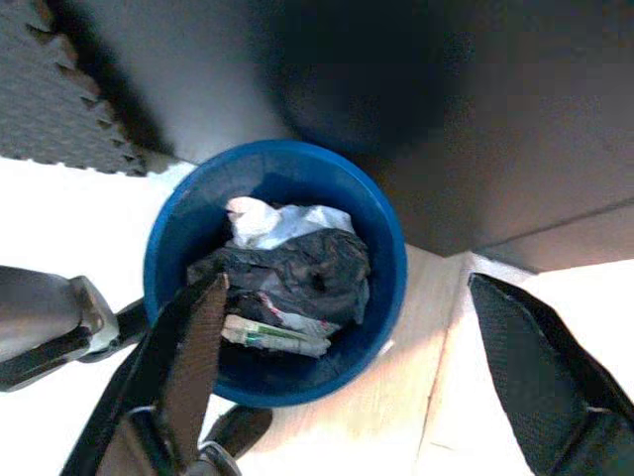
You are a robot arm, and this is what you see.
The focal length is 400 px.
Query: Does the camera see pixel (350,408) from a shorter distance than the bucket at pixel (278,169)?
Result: no
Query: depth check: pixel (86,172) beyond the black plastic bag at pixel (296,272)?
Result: yes
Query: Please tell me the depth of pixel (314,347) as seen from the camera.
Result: 0.533 m
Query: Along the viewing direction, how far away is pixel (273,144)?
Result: 0.448 m
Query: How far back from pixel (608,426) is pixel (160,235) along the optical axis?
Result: 0.375 m
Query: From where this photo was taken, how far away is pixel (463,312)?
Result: 0.649 m
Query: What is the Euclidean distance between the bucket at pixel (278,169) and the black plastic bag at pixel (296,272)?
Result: 0.130 m
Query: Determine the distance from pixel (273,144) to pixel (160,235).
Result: 0.160 m
